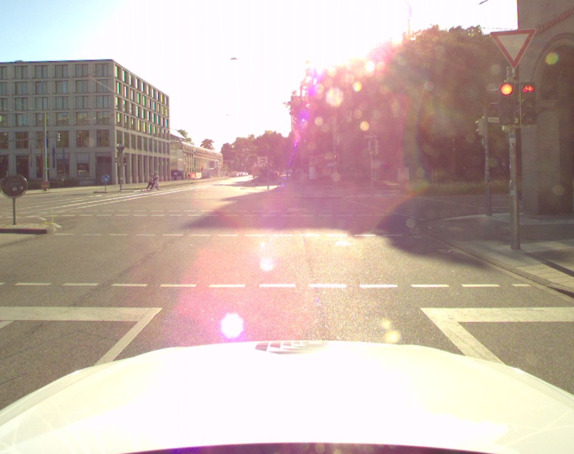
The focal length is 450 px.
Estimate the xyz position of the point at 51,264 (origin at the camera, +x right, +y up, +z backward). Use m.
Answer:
(-4.10, -0.60, -7.92)

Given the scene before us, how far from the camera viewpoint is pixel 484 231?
11.0 m

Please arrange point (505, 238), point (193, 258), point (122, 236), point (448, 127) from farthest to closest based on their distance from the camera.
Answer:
point (448, 127)
point (122, 236)
point (505, 238)
point (193, 258)

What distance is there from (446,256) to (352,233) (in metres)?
3.47

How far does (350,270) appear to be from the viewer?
24.0 feet

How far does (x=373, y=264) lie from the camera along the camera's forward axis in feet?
25.8

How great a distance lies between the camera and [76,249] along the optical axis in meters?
9.47

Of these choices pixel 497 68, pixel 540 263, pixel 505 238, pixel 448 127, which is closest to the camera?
pixel 540 263

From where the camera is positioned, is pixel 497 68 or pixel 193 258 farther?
pixel 497 68

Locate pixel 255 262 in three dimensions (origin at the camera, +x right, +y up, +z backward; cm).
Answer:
(-58, -59, -818)

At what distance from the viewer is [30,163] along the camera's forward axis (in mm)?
75480

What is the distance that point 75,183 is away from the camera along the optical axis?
74438 millimetres

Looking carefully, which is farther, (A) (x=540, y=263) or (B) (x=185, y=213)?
(B) (x=185, y=213)

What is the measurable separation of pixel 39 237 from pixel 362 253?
306 inches

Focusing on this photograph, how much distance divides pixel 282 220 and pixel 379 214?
378 cm

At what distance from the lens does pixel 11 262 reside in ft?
26.4

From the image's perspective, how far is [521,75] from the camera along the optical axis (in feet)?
45.5

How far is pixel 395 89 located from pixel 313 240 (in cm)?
4234

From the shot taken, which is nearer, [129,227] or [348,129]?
[129,227]

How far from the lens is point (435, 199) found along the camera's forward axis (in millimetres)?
22117

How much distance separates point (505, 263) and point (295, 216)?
9.12 metres

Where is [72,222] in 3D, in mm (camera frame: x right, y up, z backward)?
(-6861, 183, -14376)

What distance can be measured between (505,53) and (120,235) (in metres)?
9.66
